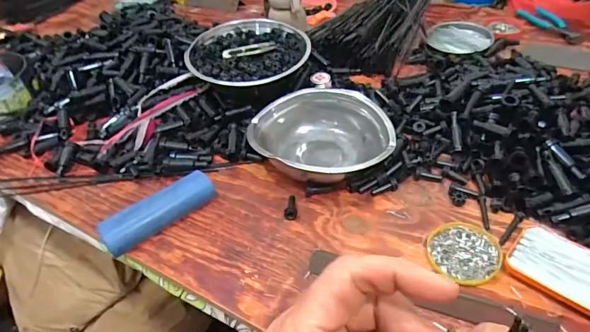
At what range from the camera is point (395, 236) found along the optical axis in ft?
1.79

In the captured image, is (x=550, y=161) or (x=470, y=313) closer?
(x=470, y=313)

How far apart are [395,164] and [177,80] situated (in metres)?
0.44

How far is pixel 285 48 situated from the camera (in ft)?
2.67

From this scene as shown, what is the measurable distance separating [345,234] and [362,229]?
0.078ft

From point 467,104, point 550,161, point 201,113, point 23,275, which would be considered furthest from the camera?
point 23,275

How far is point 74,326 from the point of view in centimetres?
98.8

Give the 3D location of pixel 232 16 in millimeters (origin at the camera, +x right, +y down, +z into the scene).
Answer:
(-171, -410, 1149)

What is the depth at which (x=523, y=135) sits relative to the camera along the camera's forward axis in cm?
60.0

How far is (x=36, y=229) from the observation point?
86.5 cm

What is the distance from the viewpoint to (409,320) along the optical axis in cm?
18.5

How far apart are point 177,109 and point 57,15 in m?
0.75

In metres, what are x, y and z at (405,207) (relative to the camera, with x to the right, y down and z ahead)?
(0.153, 0.057, 0.582)

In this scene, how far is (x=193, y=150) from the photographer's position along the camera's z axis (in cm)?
69.3

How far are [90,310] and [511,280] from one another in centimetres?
88.7

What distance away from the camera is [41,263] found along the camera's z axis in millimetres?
906

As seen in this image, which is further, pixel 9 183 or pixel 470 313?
pixel 9 183

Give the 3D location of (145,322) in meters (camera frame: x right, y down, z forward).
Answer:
(-0.346, 0.362, 0.970)

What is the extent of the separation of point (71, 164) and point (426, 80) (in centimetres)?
64.8

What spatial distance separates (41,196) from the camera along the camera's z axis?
2.205ft

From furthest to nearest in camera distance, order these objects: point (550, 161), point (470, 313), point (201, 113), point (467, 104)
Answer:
point (201, 113), point (467, 104), point (550, 161), point (470, 313)

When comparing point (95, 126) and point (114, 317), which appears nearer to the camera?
point (95, 126)

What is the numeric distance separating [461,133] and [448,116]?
3.6 cm
